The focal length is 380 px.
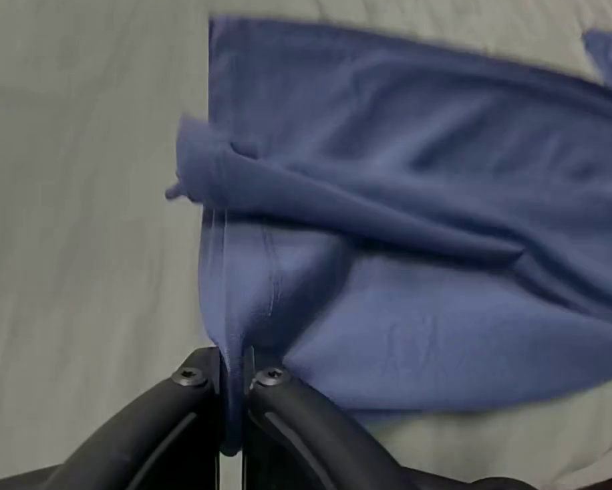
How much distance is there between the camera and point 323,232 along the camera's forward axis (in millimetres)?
180

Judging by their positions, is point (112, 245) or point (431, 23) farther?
point (431, 23)

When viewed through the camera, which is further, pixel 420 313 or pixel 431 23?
pixel 431 23

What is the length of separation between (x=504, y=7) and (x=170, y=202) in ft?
1.409

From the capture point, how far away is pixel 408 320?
0.586ft

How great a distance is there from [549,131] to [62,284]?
0.355 m

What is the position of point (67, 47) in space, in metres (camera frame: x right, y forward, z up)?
(-0.168, 0.209, 0.140)

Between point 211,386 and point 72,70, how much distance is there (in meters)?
0.231

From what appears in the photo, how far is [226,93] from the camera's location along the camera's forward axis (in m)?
0.217

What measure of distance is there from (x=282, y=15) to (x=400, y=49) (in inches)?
3.80

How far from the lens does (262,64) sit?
23.0 cm

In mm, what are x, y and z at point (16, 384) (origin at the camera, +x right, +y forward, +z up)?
(-128, 134, -71)

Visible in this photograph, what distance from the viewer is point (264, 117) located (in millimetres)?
215

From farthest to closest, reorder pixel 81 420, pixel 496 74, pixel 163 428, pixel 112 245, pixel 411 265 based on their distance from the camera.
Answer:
pixel 496 74 > pixel 411 265 > pixel 112 245 > pixel 81 420 > pixel 163 428

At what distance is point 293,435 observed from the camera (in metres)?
0.074

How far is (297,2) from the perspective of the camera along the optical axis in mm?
270

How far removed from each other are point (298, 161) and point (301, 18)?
0.142 m

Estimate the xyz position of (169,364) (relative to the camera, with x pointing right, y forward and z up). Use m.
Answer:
(-0.058, 0.157, -0.055)

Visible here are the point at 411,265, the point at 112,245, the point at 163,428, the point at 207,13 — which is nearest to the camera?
the point at 163,428

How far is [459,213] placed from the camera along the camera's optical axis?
20.2 cm

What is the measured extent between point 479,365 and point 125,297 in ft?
0.574

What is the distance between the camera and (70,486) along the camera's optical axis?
0.048 m

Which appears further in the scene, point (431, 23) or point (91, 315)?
point (431, 23)
